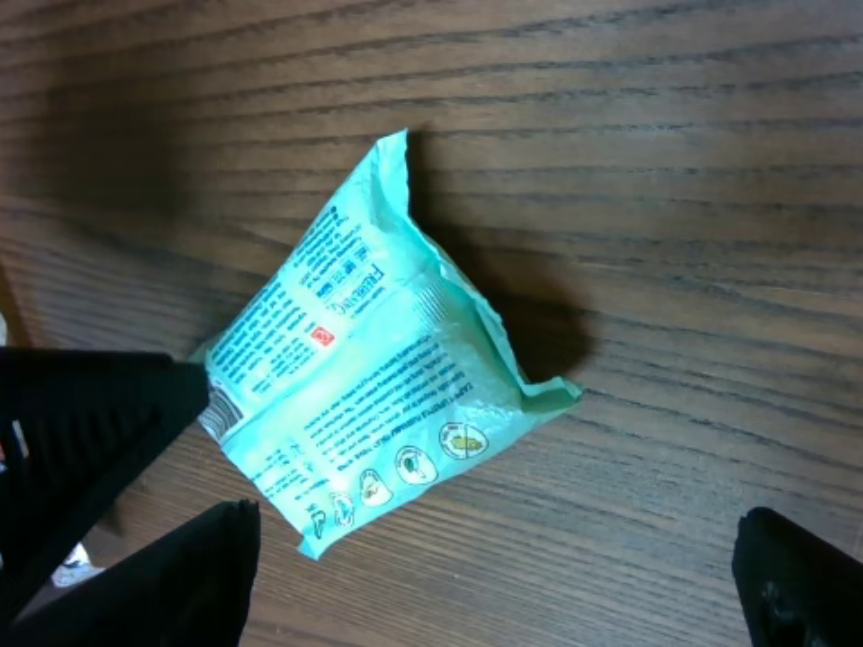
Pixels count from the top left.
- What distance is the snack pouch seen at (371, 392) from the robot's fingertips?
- 2.7 inches
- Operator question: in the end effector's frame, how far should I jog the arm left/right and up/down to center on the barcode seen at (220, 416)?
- 3.5 inches left / 1.2 inches down
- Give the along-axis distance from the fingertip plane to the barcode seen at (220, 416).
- 3.1 inches
